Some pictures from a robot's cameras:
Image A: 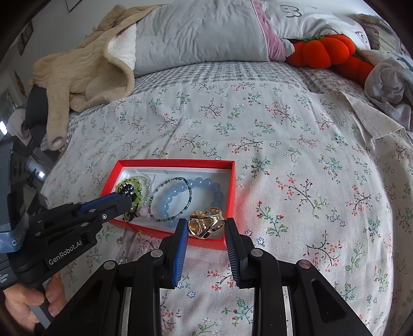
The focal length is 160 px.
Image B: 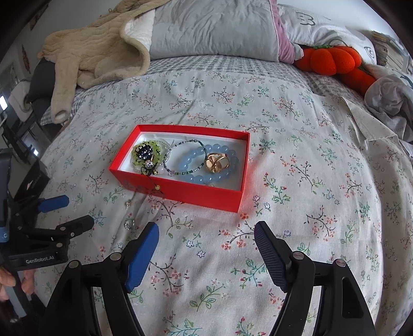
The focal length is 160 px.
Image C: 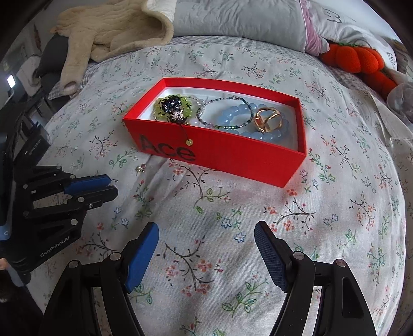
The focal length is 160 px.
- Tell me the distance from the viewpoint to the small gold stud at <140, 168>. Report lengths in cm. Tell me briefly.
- 18.5cm or so.
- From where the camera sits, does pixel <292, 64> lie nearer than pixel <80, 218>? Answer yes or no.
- No
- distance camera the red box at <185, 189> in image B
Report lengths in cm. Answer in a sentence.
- The depth is 17.8cm.
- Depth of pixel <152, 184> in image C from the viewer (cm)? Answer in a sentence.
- Pixel <152, 184> in image C sits about 16.8cm away.
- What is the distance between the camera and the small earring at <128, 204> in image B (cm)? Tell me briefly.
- 22.4cm from the camera.
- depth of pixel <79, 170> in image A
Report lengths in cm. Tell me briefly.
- Looks like 33.1cm.
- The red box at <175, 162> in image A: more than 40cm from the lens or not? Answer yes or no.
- No
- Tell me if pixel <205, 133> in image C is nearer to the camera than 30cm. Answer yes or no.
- Yes
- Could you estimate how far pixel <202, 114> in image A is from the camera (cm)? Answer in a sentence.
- It's about 36.5cm away.
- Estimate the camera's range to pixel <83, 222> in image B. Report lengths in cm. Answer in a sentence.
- It's 13.4cm away.
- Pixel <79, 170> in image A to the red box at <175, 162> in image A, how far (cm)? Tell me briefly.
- Approximately 32.6cm.
